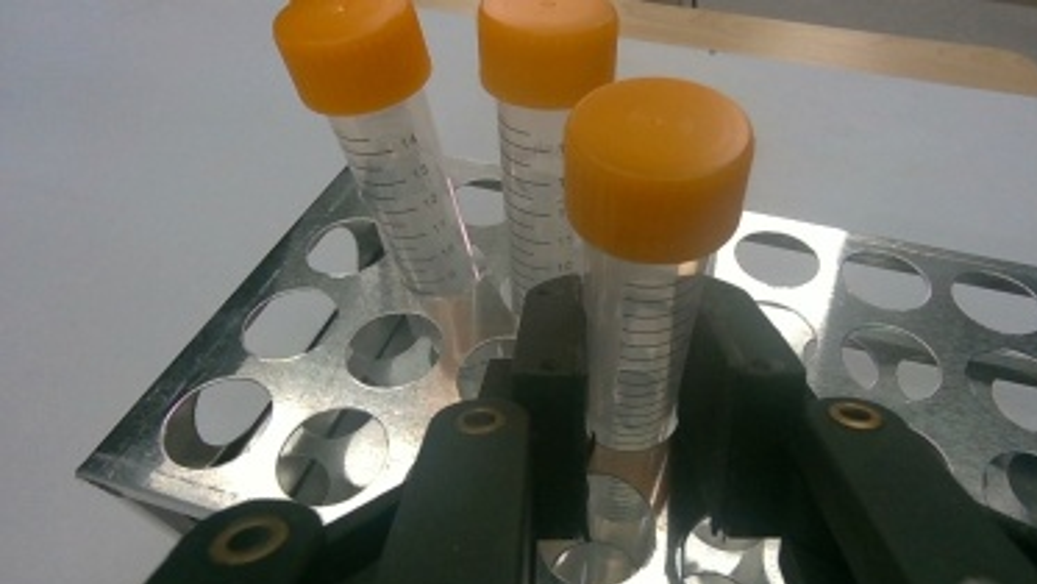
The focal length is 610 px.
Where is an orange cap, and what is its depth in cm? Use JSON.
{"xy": [546, 37], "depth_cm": 8.3}
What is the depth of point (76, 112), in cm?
30.1
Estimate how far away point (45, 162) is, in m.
0.275
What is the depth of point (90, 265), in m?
0.234
